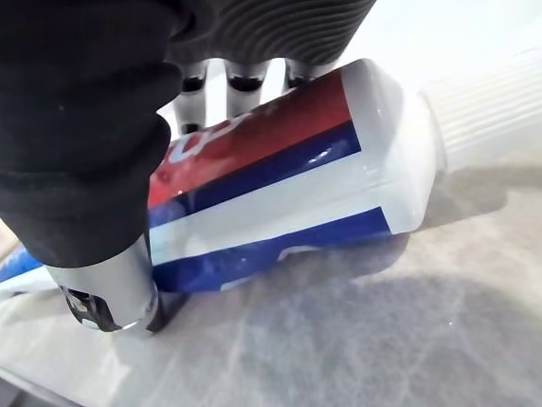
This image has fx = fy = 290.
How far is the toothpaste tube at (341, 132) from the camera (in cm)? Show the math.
Actual span: about 5.4 cm
Opposite edges: (324, 76), (374, 237)
Span in the image = sqrt((374 - 324)^2 + (237 - 76)^2) = 169 px
Depth = focal length * actual span / span in the image = 290 * 5.4 / 169 = 9.3 cm
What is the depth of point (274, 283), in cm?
10.9
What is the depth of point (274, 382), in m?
0.083
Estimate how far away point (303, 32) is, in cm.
7.7
